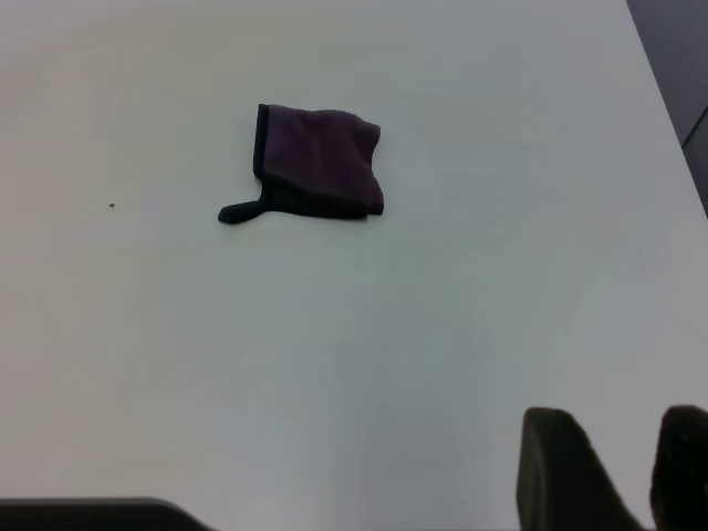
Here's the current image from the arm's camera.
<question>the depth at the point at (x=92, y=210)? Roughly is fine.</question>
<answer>579 mm from the camera.</answer>
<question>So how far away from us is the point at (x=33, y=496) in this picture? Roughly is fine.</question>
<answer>About 453 mm.</answer>
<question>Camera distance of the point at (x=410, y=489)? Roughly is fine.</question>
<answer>It's roughly 465 mm from the lens.</answer>
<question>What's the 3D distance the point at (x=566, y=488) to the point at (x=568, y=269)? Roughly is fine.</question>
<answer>Approximately 501 mm.</answer>
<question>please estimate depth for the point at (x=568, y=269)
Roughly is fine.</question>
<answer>About 569 mm.</answer>
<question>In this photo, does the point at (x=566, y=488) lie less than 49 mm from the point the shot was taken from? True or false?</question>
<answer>false</answer>
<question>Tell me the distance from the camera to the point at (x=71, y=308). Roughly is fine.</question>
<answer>It's about 529 mm away.</answer>
